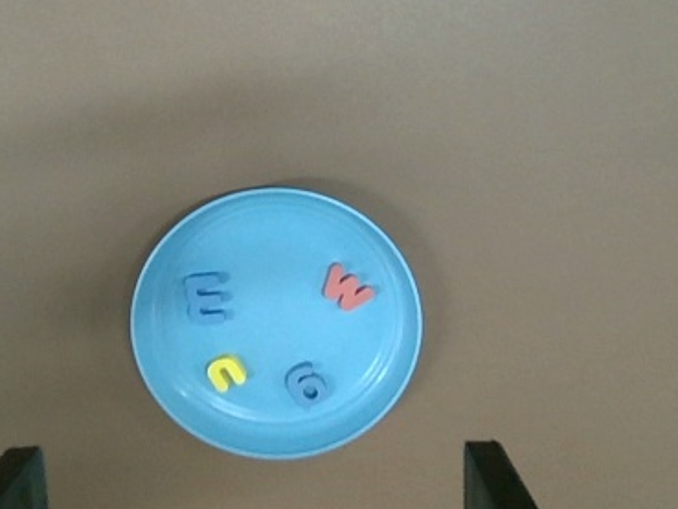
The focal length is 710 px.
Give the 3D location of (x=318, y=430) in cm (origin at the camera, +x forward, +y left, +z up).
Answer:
(52.3, 1.5, -12.6)

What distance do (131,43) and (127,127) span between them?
0.182 ft

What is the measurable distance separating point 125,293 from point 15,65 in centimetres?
17.1

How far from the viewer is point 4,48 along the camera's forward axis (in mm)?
442

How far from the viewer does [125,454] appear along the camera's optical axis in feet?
1.769

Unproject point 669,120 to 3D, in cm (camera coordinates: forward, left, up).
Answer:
(48.0, -22.1, 9.0)

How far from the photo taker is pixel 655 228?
50.4 cm

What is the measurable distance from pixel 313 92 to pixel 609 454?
35.2cm

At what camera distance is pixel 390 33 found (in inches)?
17.83

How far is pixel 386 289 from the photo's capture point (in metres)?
0.501

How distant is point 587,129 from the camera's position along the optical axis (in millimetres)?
479

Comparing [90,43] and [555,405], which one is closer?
[90,43]

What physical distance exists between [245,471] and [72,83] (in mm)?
310

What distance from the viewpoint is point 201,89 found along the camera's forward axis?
45.7 centimetres

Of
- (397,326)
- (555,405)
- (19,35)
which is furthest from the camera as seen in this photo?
(555,405)

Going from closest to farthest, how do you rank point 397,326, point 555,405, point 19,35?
point 19,35
point 397,326
point 555,405

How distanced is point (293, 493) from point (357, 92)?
1.004 ft

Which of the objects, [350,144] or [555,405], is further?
[555,405]

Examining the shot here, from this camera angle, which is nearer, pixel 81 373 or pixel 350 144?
pixel 350 144

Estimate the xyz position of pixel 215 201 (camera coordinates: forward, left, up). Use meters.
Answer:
(0.453, 0.079, 0.035)

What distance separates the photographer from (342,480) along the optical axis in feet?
1.820

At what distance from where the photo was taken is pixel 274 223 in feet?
1.587

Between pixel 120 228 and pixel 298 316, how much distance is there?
0.138 meters
